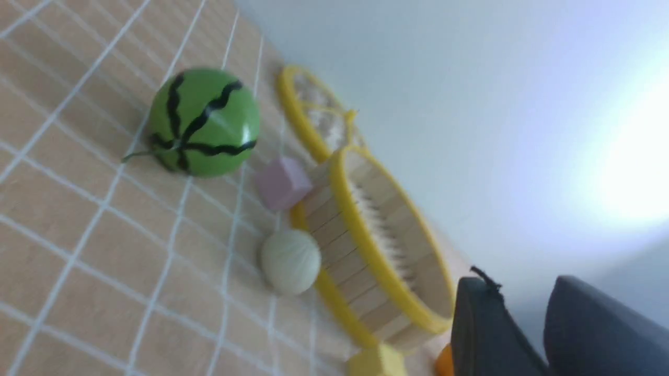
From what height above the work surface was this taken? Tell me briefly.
The camera is at 7.8 inches.

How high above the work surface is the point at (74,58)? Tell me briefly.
Its height is 0.0 inches.

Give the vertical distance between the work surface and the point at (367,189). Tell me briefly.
Its height is 1.4 inches.

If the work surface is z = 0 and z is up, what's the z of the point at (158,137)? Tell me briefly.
Its height is 0.8 inches.

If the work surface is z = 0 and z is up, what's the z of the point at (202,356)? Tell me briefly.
It's 0.0 inches up.

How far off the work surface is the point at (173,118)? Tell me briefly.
Its height is 1.5 inches.

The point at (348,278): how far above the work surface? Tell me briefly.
It's 1.2 inches up.

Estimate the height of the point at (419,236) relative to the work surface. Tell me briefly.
It's 2.1 inches up.

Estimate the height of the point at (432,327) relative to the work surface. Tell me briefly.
It's 2.2 inches up.

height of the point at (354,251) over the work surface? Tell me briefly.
Its height is 1.8 inches.

